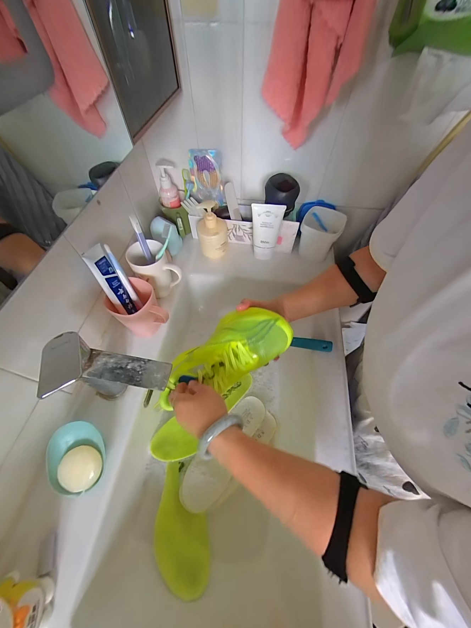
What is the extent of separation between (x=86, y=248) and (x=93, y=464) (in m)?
0.366

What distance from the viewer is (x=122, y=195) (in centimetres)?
46.1

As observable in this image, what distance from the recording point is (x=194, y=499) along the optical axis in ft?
1.419

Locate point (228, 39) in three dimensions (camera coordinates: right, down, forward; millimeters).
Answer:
(-14, -511, 424)

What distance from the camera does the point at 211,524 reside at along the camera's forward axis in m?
0.416

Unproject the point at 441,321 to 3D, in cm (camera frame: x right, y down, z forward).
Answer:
(17.4, 0.7, 19.3)

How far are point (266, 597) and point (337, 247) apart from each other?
756 millimetres

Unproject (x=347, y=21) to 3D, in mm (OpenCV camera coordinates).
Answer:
(158, -412, 320)

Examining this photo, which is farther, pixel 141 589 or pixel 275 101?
pixel 275 101

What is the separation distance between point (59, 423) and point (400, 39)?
774 millimetres

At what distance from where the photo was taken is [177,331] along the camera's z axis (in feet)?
1.909

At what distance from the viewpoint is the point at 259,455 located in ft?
0.876

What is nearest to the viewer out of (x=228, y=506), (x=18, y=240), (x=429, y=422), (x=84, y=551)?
(x=429, y=422)

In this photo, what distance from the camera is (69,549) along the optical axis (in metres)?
0.334

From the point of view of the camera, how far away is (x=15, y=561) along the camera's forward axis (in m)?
0.319

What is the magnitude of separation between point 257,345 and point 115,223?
376 mm

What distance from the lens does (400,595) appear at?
0.178 metres

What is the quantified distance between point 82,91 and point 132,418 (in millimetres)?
651

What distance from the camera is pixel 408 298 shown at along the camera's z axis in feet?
0.796

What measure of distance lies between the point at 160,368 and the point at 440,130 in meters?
0.688

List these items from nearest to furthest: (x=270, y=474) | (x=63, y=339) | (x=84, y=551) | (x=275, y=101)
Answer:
(x=270, y=474) < (x=63, y=339) < (x=84, y=551) < (x=275, y=101)

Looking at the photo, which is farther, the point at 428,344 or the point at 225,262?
the point at 225,262

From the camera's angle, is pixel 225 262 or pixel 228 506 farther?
pixel 225 262
